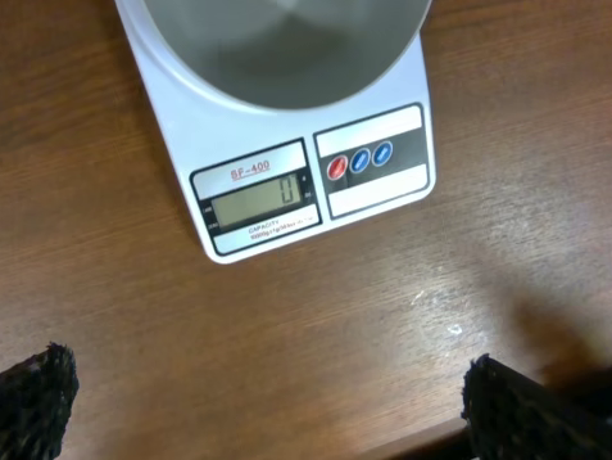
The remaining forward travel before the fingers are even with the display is 16 cm.
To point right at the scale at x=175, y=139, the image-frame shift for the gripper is up.
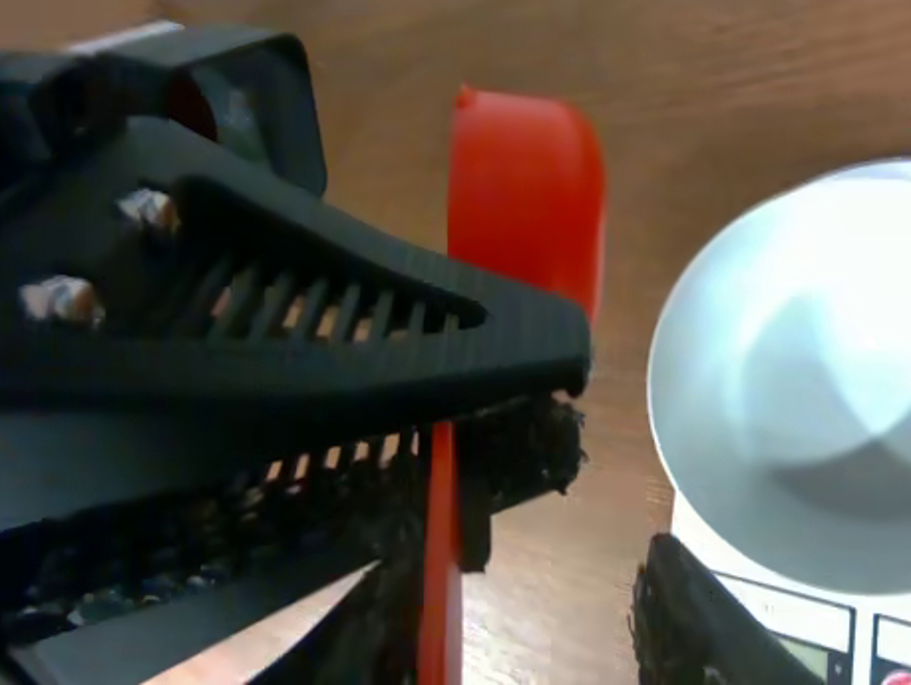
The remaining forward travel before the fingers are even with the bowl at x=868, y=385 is 12 cm.
